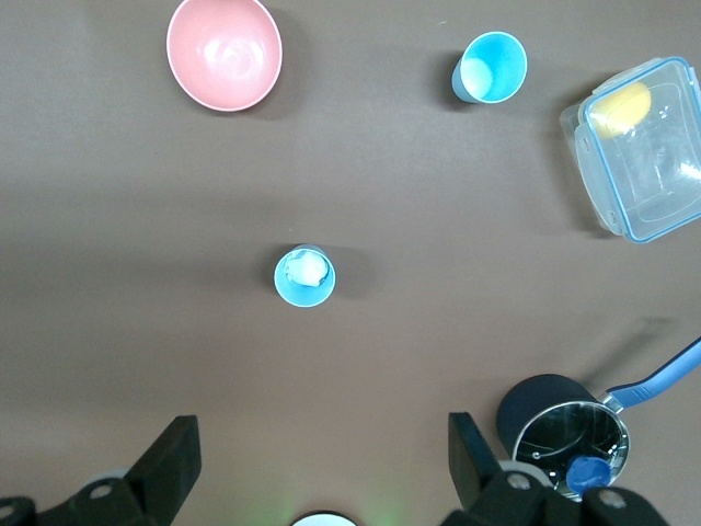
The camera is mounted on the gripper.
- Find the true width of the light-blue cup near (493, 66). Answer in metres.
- Around 0.081 metres, I'd say.
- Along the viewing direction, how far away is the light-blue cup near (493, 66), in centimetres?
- About 54.2 centimetres from the camera.
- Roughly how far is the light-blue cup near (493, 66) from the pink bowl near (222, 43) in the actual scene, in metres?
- That's roughly 0.344 metres.
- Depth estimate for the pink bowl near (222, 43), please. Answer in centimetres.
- Maybe 52.6 centimetres.
